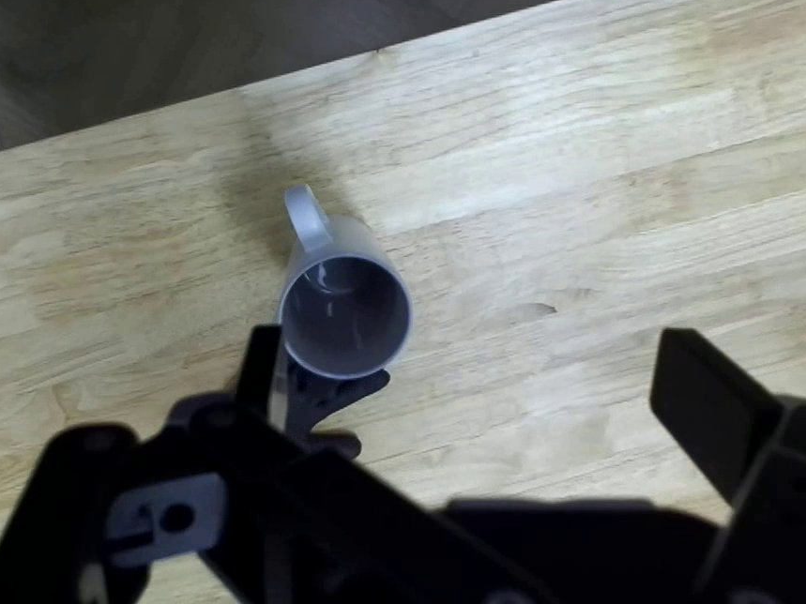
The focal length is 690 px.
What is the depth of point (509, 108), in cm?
51.5
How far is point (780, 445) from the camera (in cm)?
10.2
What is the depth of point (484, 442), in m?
0.612
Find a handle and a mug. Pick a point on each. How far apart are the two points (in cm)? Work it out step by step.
Handle: pixel (310, 222), depth: about 42.7 cm
Mug: pixel (343, 302), depth: about 54.4 cm
Difference across the image: about 5.9 cm
Depth difference = 54.4 - 42.7 = 11.7 cm
Straight-line distance = sqrt(difference across the image^2 + depth difference^2) = sqrt(5.9^2 + 11.7^2) = 13.1 cm
